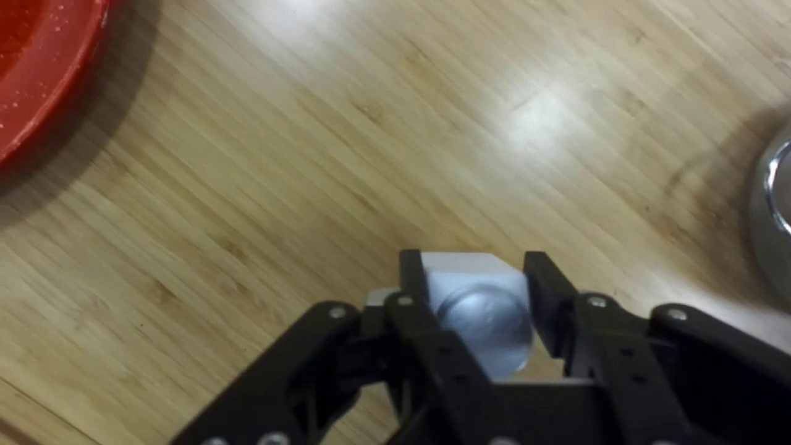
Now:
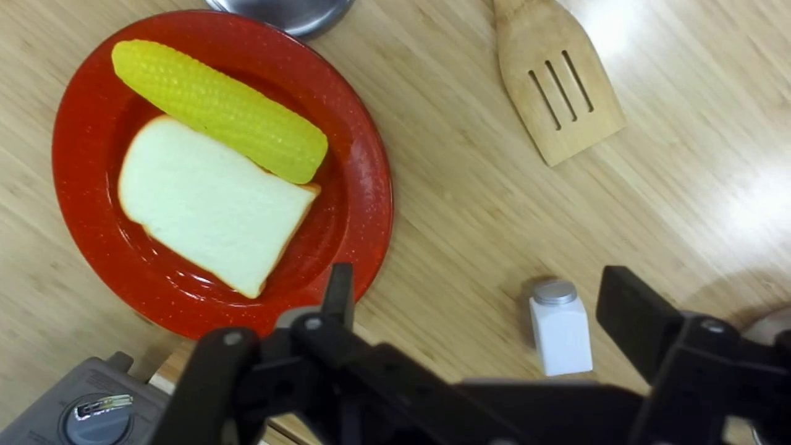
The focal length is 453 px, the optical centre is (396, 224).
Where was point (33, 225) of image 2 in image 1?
out of view
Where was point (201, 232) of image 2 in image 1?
out of view
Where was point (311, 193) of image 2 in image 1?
out of view
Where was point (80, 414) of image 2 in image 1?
out of view
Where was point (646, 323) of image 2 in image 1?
on the gripper
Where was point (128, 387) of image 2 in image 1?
out of view
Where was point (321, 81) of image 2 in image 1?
out of view
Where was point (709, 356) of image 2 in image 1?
on the gripper
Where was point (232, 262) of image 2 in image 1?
out of view
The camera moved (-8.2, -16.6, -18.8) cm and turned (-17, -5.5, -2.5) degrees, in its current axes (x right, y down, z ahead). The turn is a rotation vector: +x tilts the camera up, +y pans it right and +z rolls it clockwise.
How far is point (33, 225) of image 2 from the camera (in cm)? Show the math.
Same point in image 1: out of view, so can't triangulate
Depth by eye ~ 38.4 cm
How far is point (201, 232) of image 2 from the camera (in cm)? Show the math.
Same point in image 1: out of view, so can't triangulate
Depth by eye ~ 34.5 cm
